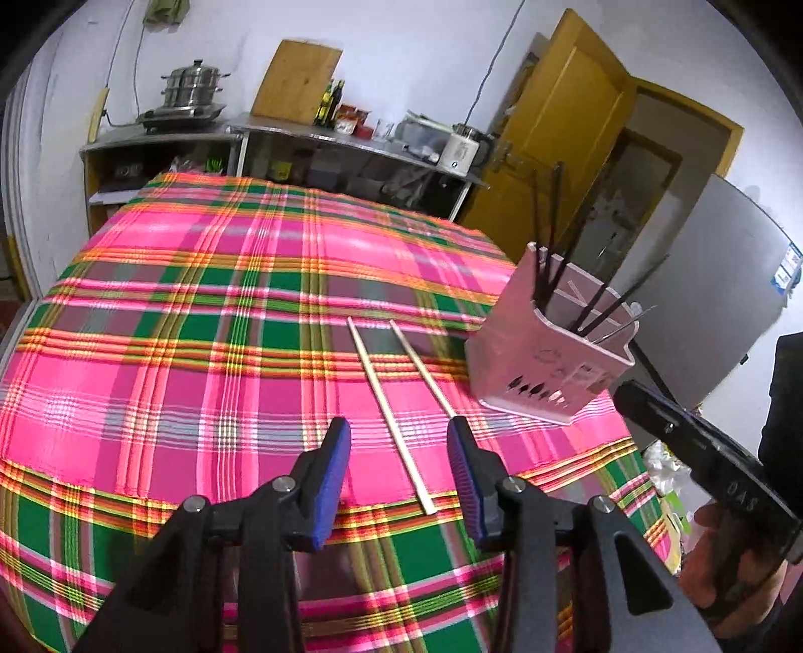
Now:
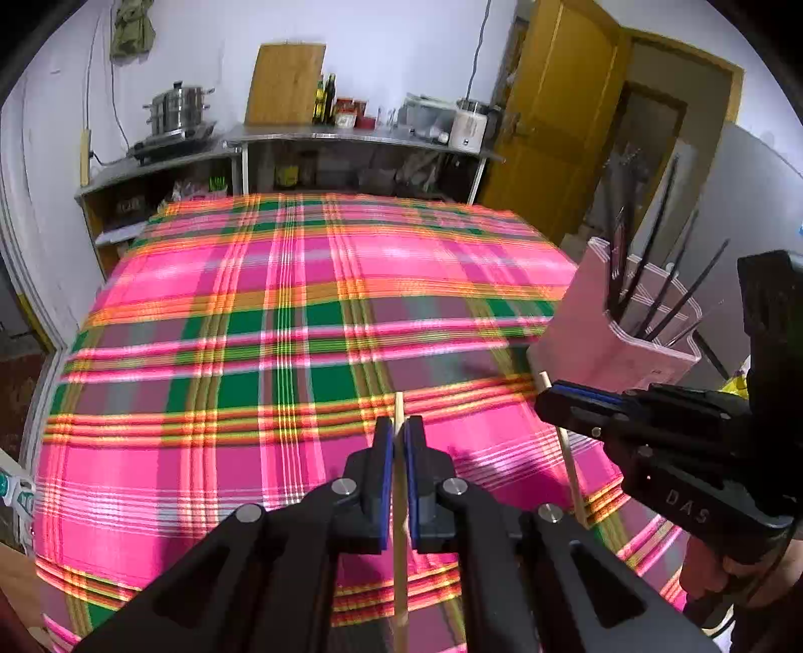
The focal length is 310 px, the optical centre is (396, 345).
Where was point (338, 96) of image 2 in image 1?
[342, 102]
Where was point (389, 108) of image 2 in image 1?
[388, 121]
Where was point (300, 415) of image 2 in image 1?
[247, 355]
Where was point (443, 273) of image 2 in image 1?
[400, 267]
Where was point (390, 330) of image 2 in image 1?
[340, 303]
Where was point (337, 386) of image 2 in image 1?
[284, 338]
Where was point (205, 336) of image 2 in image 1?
[180, 282]
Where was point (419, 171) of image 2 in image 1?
[406, 187]
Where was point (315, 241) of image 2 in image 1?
[291, 223]
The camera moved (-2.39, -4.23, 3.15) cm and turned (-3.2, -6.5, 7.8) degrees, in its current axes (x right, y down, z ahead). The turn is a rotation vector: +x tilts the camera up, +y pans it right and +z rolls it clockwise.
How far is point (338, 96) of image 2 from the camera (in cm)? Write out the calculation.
Same point in image 1: (342, 102)
Lens distortion: too large to triangulate
Depth: about 110.3 cm
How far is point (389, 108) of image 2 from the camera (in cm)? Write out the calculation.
Same point in image 1: (388, 121)
Lens distortion: too large to triangulate
Depth: about 122.8 cm
